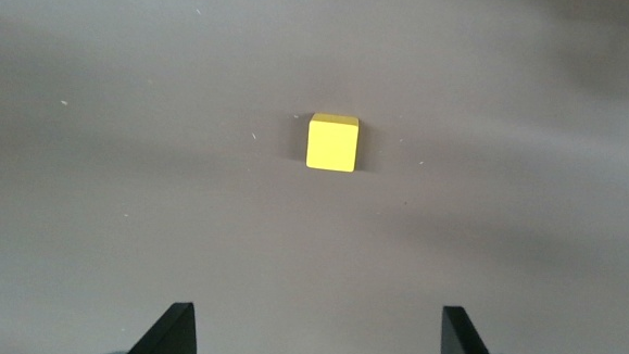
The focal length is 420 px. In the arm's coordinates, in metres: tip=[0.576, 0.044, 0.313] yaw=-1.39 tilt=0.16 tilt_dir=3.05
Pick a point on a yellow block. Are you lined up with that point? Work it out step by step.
Yellow block: pixel (331, 150)
Spot straight below the gripper: (347, 151)
Gap right in the image ≈ -0.016 m
Gap up in the image ≈ 0.001 m
Image right, in the arm's axes = (cos(yaw), sin(yaw)) = (cos(-1.39), sin(-1.39)) = (0.180, -0.984)
Image up, in the arm's axes = (-sin(yaw), cos(yaw)) = (0.984, 0.180)
Move = gap right * image right + gap up * image up = -0.016 * (0.180, -0.984) + 0.001 * (0.984, 0.180) = (-0.002, 0.016) m
New position = tip + move = (0.576, 0.044) + (-0.002, 0.016) = (0.574, 0.060) m
Distance to move = sqrt((-0.002)^2 + 0.016^2) = 0.016 m
Lined up (within 0.02 m)? 0.016 < 0.02, so yes
